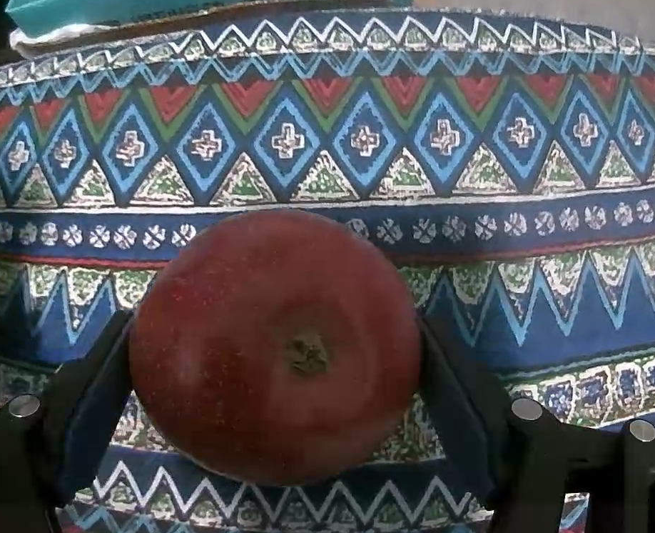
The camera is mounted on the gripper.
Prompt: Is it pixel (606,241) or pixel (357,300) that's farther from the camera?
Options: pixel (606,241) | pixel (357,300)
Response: pixel (606,241)

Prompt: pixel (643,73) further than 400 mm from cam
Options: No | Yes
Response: No

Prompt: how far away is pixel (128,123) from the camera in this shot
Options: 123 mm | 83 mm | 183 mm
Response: 183 mm

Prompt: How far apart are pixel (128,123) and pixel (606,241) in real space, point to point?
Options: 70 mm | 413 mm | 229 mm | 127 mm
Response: 229 mm

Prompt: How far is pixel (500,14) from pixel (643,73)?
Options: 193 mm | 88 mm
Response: 88 mm

